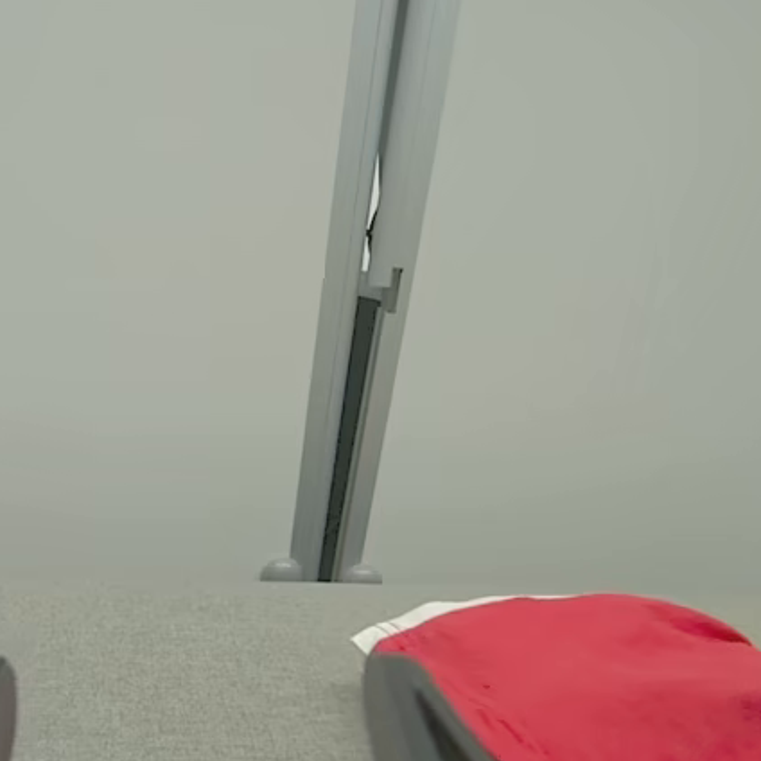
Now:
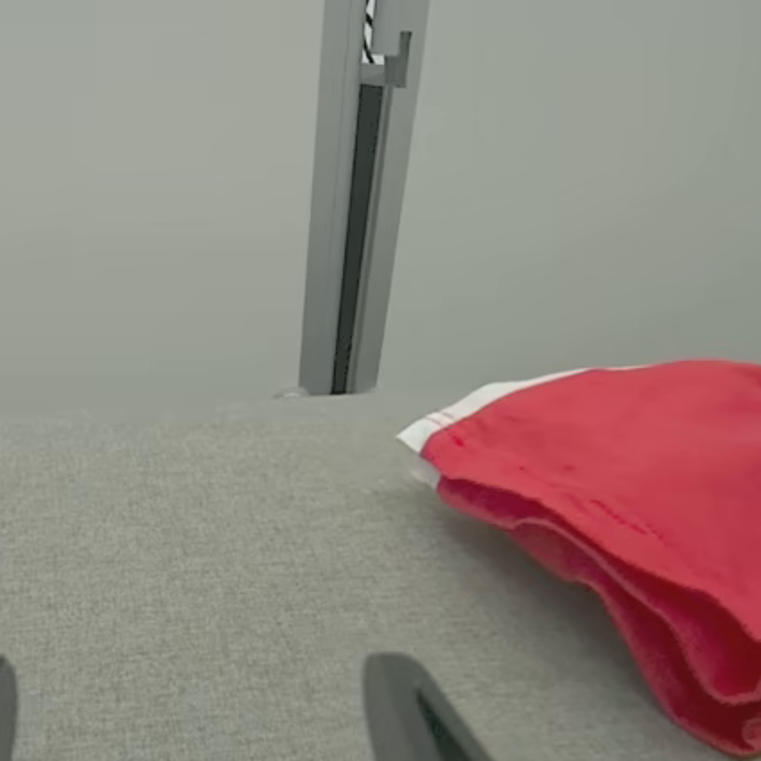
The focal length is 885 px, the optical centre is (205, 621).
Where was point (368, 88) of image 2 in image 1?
[366, 302]
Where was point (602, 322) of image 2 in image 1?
[570, 519]
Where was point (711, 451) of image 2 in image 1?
[603, 685]
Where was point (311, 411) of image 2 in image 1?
[289, 600]
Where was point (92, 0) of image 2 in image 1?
[129, 224]
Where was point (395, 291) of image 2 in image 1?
[382, 480]
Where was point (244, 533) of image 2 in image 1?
[215, 716]
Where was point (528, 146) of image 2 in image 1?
[505, 366]
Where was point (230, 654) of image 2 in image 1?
out of view
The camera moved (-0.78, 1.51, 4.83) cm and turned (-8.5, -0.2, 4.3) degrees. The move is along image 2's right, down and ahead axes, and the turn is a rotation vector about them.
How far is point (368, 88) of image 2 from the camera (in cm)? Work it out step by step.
Match in image 1: (366, 302)
Lens distortion: too large to triangulate
Depth by eye ~ 64.8 cm
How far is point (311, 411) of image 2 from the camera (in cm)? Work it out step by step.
Match in image 1: (289, 600)
Lens distortion: small
Corrected for the turn = (289, 600) rotated by (8.5, 0.2, -4.3) degrees = (287, 461)
Shift in y = 461 - 411 = 50 px
Pixels from centre = 461 - 621 = -160 px
Depth = (focal length * move down - pixels from centre * move ahead) / shift = (885 * 1.51 - (-160) * 4.83) / 50 = (1336.35 - (-772.8)) / 50 = 2109.15 / 50 = 42.2 cm
